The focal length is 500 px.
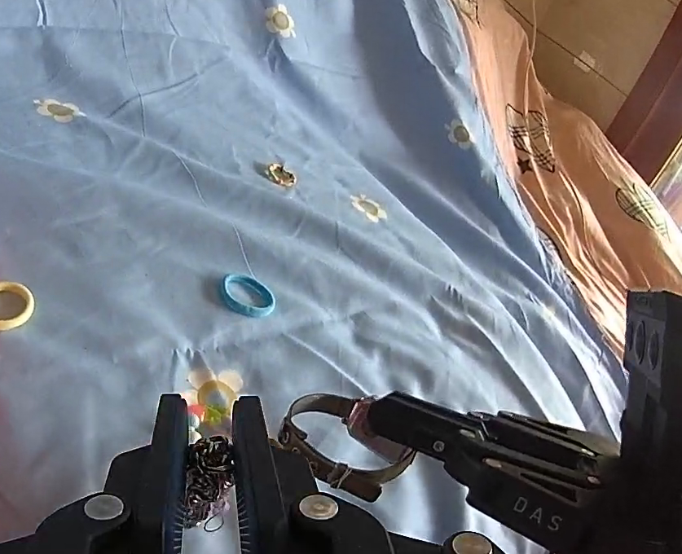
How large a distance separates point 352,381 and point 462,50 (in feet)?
2.205

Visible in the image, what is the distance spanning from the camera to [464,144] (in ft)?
2.404

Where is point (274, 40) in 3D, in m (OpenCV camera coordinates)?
(-0.072, -0.303, 0.592)

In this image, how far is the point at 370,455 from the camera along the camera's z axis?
0.974 feet

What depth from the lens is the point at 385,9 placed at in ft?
2.373

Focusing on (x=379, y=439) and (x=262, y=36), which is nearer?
(x=379, y=439)

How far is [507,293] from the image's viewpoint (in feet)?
2.139

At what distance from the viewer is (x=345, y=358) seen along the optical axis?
1.173 ft

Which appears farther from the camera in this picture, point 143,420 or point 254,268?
point 254,268

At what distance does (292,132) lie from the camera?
0.588 meters

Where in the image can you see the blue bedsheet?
(68, 33)

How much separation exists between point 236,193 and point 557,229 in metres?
0.791

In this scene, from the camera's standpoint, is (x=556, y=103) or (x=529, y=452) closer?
(x=529, y=452)

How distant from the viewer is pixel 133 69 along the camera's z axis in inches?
18.30

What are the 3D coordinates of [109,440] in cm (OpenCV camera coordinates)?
(-11.2, 8.3, 22.2)

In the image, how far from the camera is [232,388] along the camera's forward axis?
292 mm

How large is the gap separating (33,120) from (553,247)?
89.4 centimetres

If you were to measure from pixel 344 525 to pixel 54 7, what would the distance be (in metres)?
0.539
